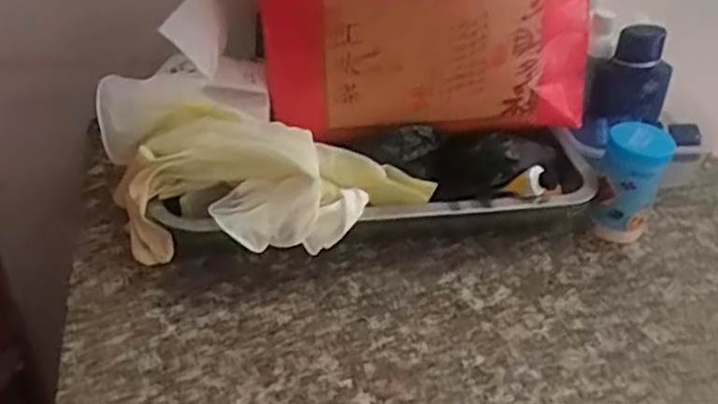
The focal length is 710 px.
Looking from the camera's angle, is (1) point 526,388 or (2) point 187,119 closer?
(1) point 526,388

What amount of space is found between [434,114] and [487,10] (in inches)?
3.37

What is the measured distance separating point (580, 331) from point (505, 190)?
11.7 centimetres

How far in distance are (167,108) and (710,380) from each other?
429 millimetres

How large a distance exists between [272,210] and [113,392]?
153 mm

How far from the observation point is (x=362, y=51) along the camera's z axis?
518 mm

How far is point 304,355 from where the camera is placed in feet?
1.53

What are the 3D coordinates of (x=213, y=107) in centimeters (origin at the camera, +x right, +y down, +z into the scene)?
(-10.9, -7.1, 53.2)

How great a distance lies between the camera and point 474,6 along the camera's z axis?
513mm

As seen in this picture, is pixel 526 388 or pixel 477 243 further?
pixel 477 243

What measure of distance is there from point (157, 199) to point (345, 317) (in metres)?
0.16

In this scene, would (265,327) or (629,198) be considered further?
(629,198)

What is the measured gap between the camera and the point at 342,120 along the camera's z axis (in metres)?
0.55

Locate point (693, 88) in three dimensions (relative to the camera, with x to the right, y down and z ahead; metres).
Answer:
(0.388, -0.132, 0.822)

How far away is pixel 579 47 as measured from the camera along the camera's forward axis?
1.813 ft

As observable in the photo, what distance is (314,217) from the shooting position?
48.6cm

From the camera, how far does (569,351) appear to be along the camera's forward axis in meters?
0.48

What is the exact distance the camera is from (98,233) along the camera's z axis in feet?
1.82

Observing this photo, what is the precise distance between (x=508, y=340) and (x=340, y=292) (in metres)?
0.12

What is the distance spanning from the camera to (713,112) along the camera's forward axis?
844 mm

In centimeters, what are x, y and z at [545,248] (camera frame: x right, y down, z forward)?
(15.0, 3.7, 57.0)
